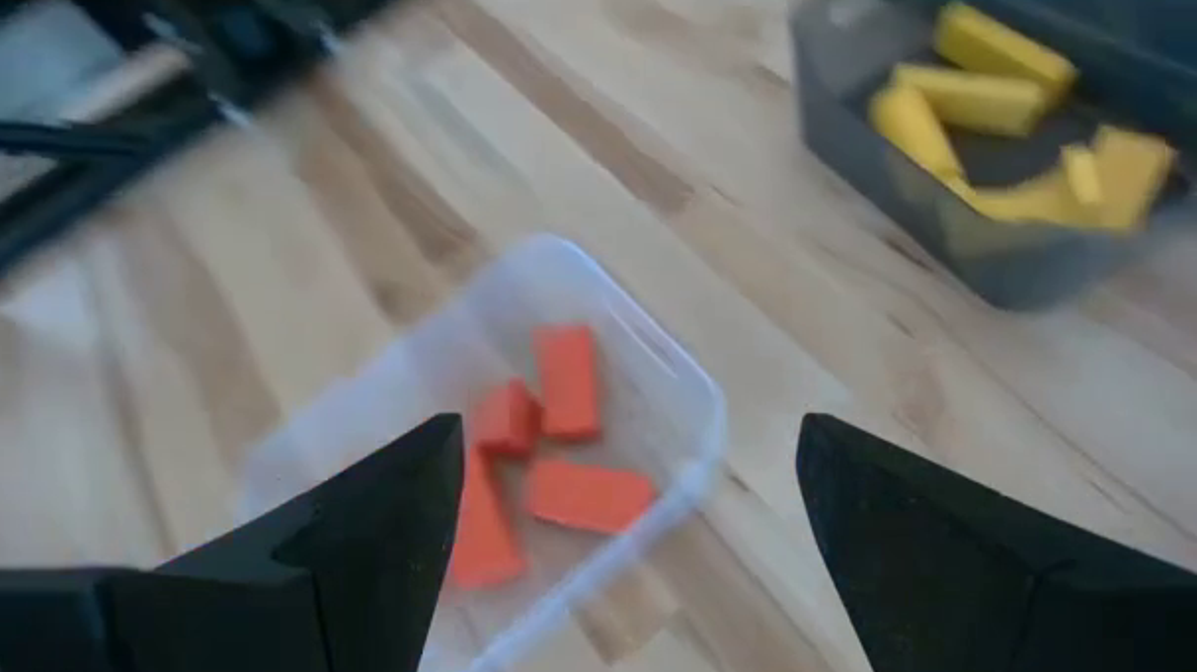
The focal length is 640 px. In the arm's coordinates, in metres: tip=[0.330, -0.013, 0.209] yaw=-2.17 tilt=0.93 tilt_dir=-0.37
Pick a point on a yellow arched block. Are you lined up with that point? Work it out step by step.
Yellow arched block: pixel (905, 121)
Where the gripper would land, going straight down: (737, 610)
Offset right in the picture ≈ 0.125 m
Offset up in the picture ≈ 0.239 m
Picture right, in the arm's axes = (cos(yaw), sin(yaw)) = (cos(-2.17), sin(-2.17)) = (-0.564, -0.826)
Picture up, in the arm's axes = (-sin(yaw), cos(yaw)) = (0.826, -0.564)
Move = offset right × picture right + offset up × picture up = 0.125 × (-0.564, -0.826) + 0.239 × (0.826, -0.564) = (0.127, -0.238) m
Target = tip + move = (0.330, -0.013) + (0.127, -0.238) = (0.457, -0.251) m
Length of the move = √(0.127² + (-0.238)²) = 0.270 m
Lined up (within 0.02 m)? 0.270 ≥ 0.02, so no
